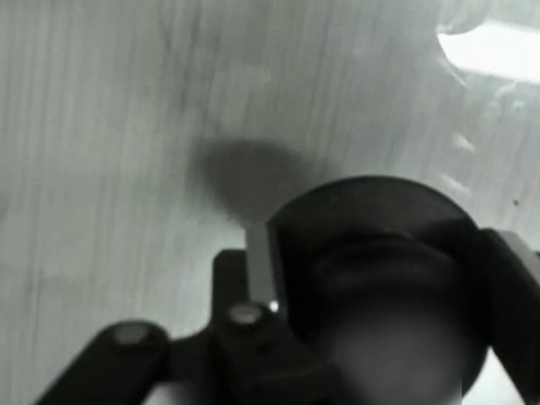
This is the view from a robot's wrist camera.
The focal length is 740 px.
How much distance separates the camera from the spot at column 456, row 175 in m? It's roughly 0.214 m from the lens.
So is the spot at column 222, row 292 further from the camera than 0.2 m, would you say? Nope.
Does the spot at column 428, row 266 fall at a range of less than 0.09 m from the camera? Nope.
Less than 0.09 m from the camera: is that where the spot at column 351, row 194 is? Nope.
